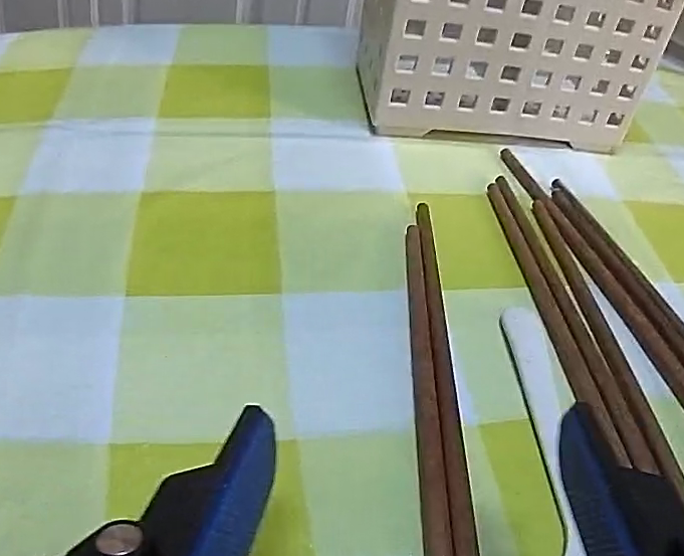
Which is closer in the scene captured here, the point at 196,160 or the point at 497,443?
the point at 497,443

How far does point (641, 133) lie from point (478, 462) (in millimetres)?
259

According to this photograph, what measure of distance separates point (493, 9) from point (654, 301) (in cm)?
14.3

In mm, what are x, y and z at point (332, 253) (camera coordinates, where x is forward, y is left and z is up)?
(233, 3, 9)

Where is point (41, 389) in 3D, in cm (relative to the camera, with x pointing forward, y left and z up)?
(17.7, 9.5, -3.5)

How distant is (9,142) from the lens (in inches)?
10.25

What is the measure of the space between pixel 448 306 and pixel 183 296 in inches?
3.70

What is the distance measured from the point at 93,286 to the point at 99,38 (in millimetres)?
206

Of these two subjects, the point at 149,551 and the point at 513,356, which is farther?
the point at 513,356

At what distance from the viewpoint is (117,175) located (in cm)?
25.1

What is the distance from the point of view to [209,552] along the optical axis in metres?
0.085

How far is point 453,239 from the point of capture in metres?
0.246

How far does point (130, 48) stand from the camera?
332 millimetres

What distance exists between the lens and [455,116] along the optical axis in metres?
0.288

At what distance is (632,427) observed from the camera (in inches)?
7.19

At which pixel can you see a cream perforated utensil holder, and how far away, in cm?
(506, 5), 24.5 cm

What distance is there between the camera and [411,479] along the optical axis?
0.560 ft

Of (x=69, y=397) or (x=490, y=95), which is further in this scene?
(x=490, y=95)
